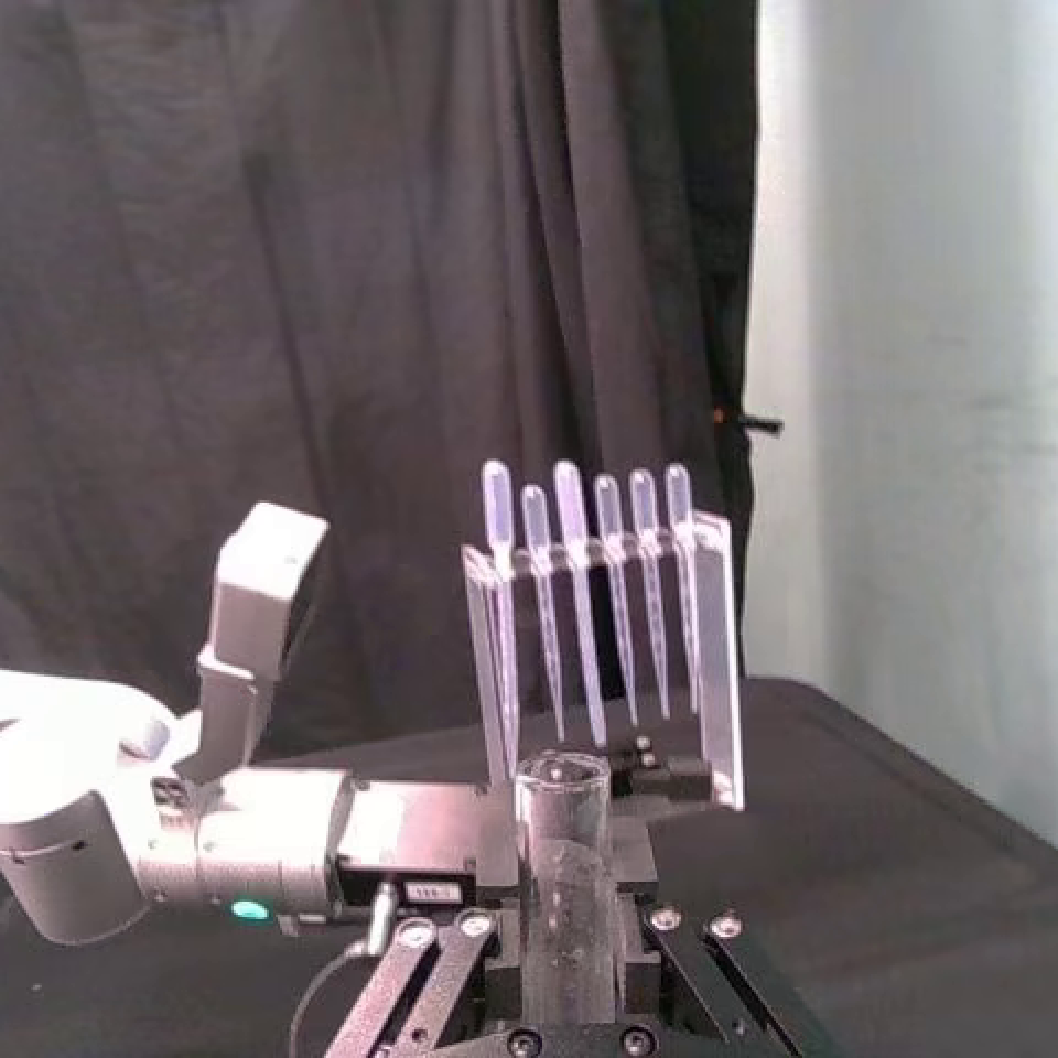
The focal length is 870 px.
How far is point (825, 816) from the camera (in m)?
0.550
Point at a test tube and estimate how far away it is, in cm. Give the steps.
Pixel: (563, 787)
Edge pixels: (520, 888), (612, 885)
Span in pixels = √((612 − 520)² + (888 − 885)²) = 92 px
Physical span ≈ 1.6 cm
Distance = focal length × physical span / span in pixels = 870 × 1.6 / 92 = 15.1 cm
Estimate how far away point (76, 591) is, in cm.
126.7
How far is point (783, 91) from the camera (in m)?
1.169
